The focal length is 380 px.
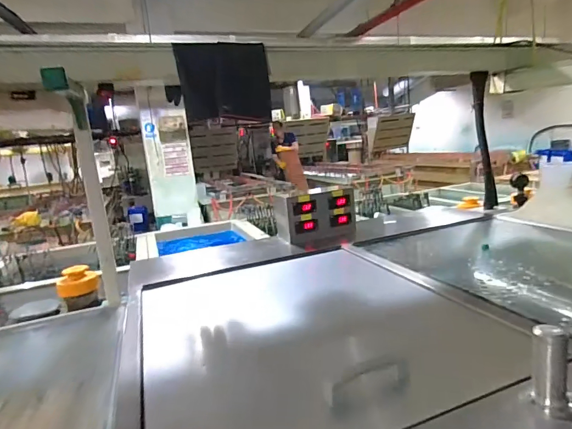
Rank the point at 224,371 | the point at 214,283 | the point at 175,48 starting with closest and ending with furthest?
the point at 224,371 < the point at 175,48 < the point at 214,283

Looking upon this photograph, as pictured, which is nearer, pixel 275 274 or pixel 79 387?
pixel 79 387

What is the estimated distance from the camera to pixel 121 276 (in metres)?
1.382

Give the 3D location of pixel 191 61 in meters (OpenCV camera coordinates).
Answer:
(-0.283, -0.458, 1.132)

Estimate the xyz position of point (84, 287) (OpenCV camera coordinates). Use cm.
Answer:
(-74.7, 27.0, 140.8)

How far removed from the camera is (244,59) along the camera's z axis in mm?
1178

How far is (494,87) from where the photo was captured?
6.082ft

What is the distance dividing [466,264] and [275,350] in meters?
0.603

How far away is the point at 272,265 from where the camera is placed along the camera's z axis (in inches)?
53.35

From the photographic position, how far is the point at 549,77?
5.265 ft

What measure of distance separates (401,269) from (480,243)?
0.344 m

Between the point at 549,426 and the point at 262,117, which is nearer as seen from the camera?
the point at 549,426

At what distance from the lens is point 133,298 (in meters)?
1.097

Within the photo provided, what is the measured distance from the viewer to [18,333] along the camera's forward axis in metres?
1.151

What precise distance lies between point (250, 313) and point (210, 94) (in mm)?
738

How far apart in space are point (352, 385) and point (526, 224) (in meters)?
1.240

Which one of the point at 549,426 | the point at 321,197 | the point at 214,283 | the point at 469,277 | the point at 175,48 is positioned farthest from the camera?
the point at 321,197

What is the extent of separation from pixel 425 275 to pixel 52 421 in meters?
1.003

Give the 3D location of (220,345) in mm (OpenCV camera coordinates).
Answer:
(-131, 266, 767)

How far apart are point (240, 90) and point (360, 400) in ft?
3.181

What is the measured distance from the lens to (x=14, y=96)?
3.651ft

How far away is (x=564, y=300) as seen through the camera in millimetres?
837

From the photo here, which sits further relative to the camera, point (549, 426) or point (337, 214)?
point (337, 214)
